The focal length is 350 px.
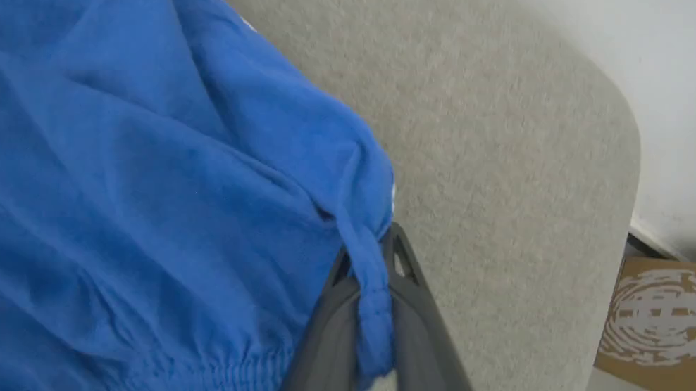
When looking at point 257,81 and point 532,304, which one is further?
point 532,304

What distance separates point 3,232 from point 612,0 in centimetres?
44.5

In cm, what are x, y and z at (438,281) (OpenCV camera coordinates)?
(5.4, 5.2, 20.8)

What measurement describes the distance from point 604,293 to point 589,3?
0.27 meters

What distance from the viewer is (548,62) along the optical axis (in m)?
0.27

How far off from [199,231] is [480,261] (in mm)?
164

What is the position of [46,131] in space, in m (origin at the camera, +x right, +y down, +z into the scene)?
(-0.116, -0.025, 0.138)

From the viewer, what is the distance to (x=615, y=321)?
664 millimetres

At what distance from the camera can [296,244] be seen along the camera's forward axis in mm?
156

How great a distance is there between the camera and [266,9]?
0.20 meters

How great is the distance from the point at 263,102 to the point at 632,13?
35.0 centimetres

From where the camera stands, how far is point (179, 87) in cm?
15.1

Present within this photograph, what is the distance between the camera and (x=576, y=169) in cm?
25.9

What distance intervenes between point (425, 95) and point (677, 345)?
27.38 inches

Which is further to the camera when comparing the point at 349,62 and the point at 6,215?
the point at 349,62

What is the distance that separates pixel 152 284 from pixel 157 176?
42 mm

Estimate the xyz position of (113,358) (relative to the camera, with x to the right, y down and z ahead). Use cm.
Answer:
(-9.0, 6.2, 13.9)

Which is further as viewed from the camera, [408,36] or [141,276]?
[408,36]

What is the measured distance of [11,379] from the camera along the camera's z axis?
0.428 feet

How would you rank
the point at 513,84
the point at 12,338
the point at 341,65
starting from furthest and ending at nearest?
the point at 513,84
the point at 341,65
the point at 12,338

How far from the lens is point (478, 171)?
0.23 metres

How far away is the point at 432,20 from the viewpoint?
23.5 centimetres

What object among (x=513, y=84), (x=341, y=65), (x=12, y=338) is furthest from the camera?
(x=513, y=84)
